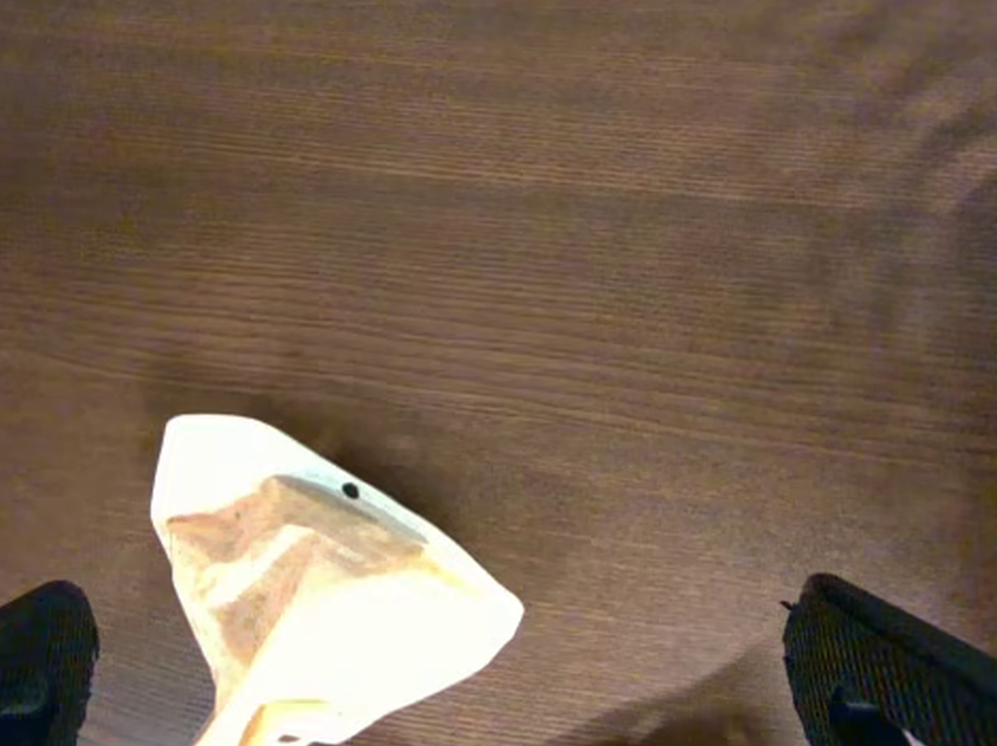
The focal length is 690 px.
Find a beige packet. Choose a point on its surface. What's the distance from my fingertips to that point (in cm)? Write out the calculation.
Where the fingertips would meet: pixel (450, 618), depth ≈ 9.5 cm
Beige packet: pixel (349, 615), depth ≈ 23.6 cm
Forward = object depth - fingertip depth = 23.6 - 9.5 = 14.1 cm
Right of the fingertips ≈ -3.6 cm
Down from the fingertips ≈ 4.9 cm
Total distance = √(forward² + right² + down²) = √(14.1² + (-3.6)² + 4.9²) = 15.4 cm
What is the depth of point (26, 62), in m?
0.36
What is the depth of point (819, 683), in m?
0.09
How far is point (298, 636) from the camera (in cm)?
23.2
